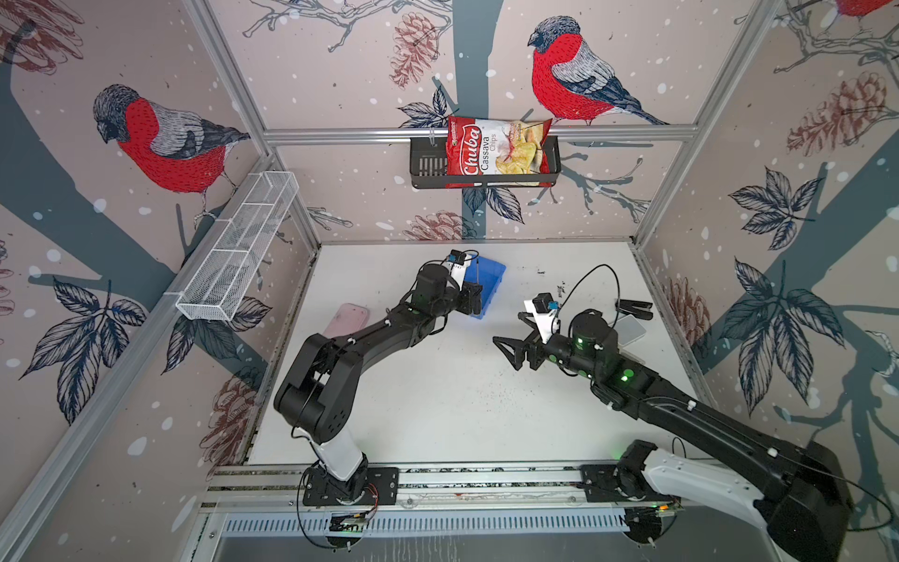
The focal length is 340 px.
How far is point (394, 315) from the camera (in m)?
0.66
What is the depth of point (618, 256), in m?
1.20
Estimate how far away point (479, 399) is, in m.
0.87
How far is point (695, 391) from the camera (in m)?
0.90
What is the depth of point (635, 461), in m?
0.65
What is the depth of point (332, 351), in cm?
51.2
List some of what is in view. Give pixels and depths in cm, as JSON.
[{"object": "black stapler", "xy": [637, 309], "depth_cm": 101.9}]
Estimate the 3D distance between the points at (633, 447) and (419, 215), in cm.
90.2
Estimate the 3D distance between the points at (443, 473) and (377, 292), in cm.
55.6
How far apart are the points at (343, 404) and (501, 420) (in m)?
0.49
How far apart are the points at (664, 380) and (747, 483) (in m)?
0.17
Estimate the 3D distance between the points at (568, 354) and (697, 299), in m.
0.59
